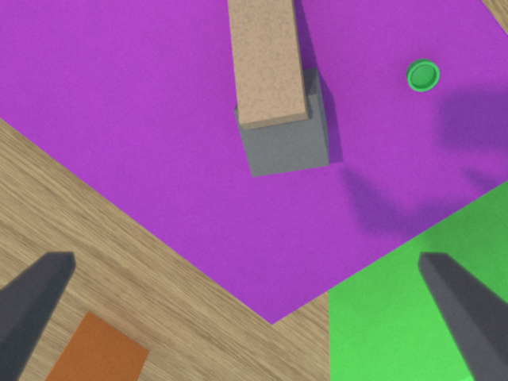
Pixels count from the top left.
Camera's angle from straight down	32°
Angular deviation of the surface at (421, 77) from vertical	90°
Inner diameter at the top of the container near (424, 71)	3 cm
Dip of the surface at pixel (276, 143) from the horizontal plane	0°
